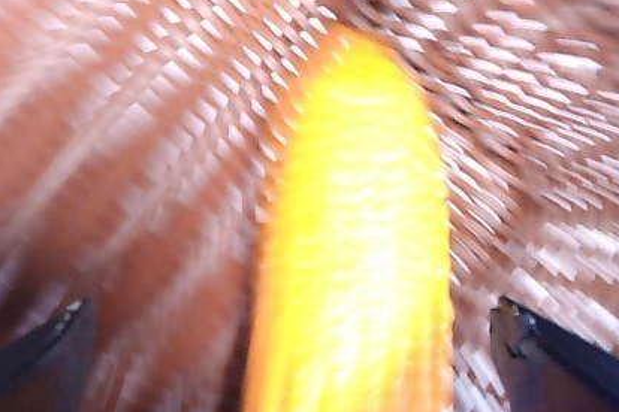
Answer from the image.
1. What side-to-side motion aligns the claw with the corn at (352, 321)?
1.1 cm right
